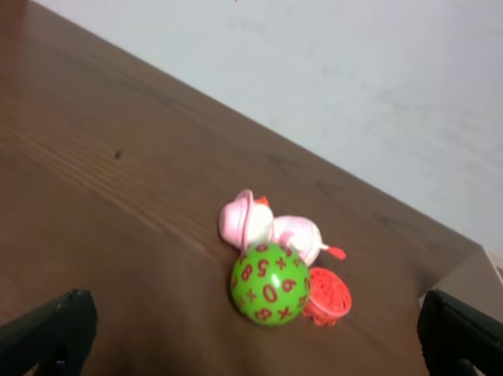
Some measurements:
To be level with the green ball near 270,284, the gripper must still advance twelve centimetres.
